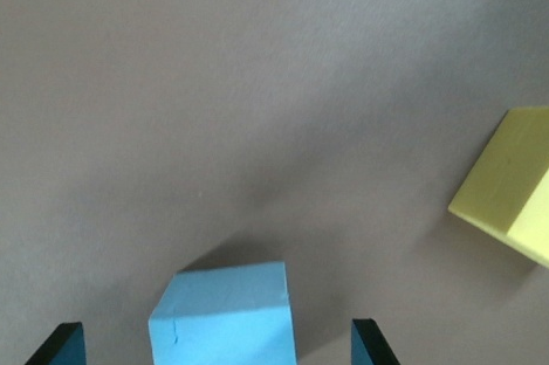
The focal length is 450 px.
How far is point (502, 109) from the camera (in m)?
0.237
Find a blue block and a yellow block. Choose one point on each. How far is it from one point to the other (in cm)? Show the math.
Blue block: at (220, 322), depth ≈ 19.8 cm
Yellow block: at (541, 190), depth ≈ 18.5 cm
Gap across the image ≈ 14.5 cm
Depth gap = 19.8 − 18.5 = 1.3 cm
Total distance = √(gap across the image² + depth gap²) = √(14.5² + 1.3²) = 14.6 cm
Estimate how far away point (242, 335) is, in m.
0.198
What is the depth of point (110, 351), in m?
0.254
